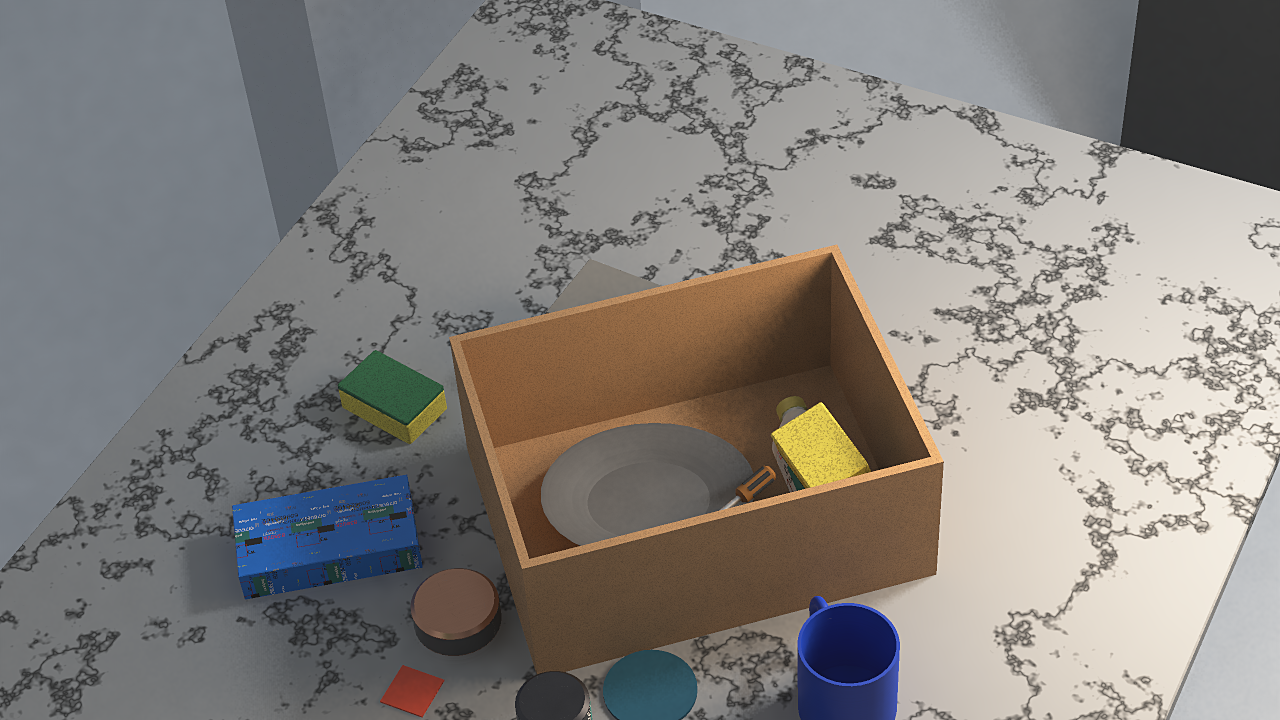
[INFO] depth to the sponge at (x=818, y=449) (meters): 2.3
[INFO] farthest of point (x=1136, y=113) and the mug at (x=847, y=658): point (x=1136, y=113)
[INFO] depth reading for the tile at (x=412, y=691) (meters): 2.2
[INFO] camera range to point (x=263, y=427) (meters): 2.5
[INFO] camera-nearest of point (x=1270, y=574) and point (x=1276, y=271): point (x=1276, y=271)
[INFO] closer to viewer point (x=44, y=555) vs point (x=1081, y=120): point (x=44, y=555)
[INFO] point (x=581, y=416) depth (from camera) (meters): 2.4
